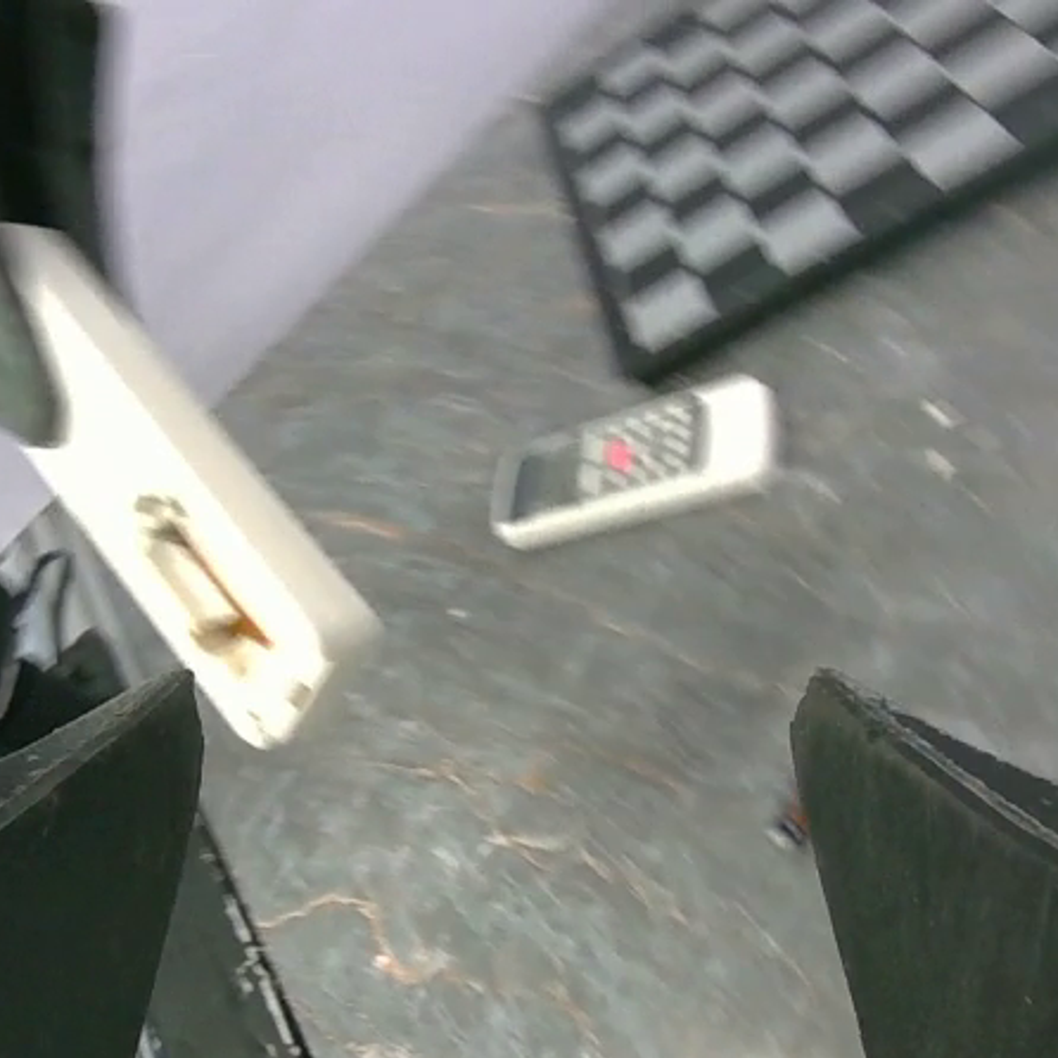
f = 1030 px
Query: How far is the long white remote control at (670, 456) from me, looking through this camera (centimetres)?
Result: 44.3 centimetres from the camera.
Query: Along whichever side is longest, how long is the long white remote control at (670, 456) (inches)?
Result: About 5.4 inches, I think.
